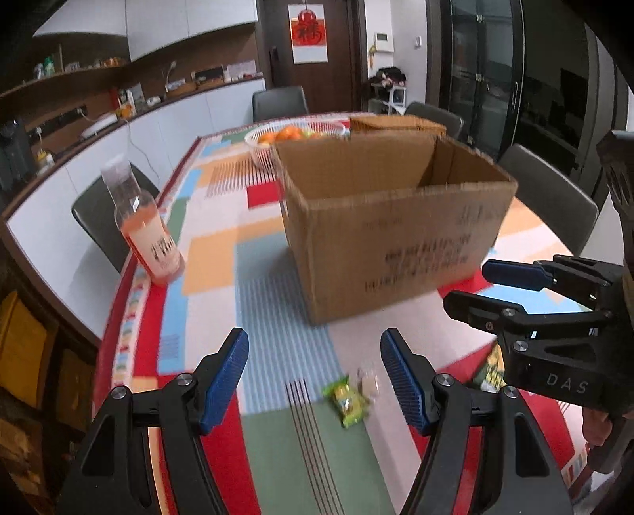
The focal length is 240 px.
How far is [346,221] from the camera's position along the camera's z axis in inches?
6.27

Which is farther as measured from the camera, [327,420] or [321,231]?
[327,420]

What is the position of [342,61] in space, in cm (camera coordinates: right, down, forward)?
(27.7, -203.1, 171.7)

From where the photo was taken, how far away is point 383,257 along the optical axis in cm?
19.6

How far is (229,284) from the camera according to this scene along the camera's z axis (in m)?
0.307

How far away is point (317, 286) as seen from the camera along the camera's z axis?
0.666ft

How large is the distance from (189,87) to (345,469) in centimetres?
222.3

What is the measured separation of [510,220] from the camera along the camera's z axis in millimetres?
373

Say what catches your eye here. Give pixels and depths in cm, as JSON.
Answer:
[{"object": "small green snack packet", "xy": [346, 400], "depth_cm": 18.9}, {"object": "pale wrapped sweet", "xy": [368, 382], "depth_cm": 20.4}, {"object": "open cardboard box", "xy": [396, 221], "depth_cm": 17.0}]

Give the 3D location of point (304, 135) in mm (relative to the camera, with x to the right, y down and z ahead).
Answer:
(-24, -341, 553)

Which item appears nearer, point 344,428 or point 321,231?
point 321,231

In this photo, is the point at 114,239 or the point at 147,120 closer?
the point at 114,239

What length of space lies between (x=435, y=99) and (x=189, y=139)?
1.996m

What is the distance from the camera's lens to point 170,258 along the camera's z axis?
0.984 feet

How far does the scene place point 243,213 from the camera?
42.0 centimetres

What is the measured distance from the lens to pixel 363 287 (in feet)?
0.726

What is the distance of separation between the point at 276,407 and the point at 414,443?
0.437 ft

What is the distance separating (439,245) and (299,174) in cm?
17.5
